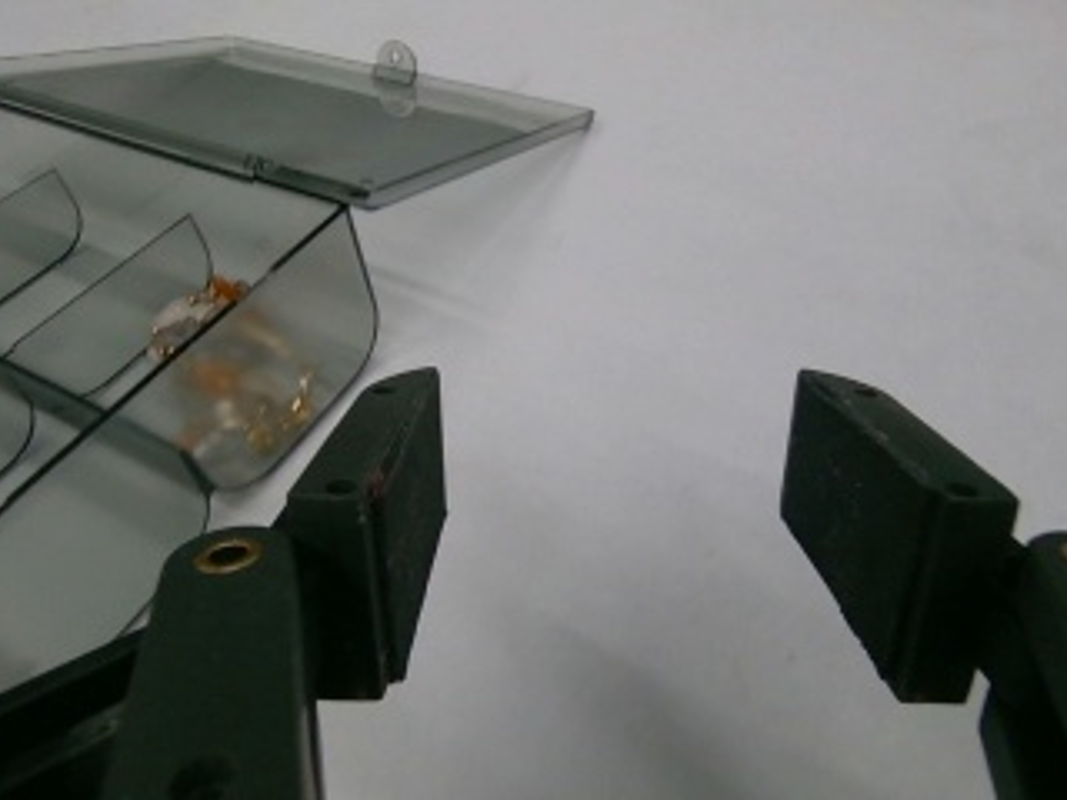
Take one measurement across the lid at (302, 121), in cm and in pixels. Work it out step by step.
Real size ≈ 16.2 cm
Endpoints: (33, 111), (573, 132)
Size in the image = √((573 - 33)² + (132 - 111)²) = 540 px
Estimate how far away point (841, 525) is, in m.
0.086
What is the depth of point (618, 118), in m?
0.263
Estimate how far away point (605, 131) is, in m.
0.258
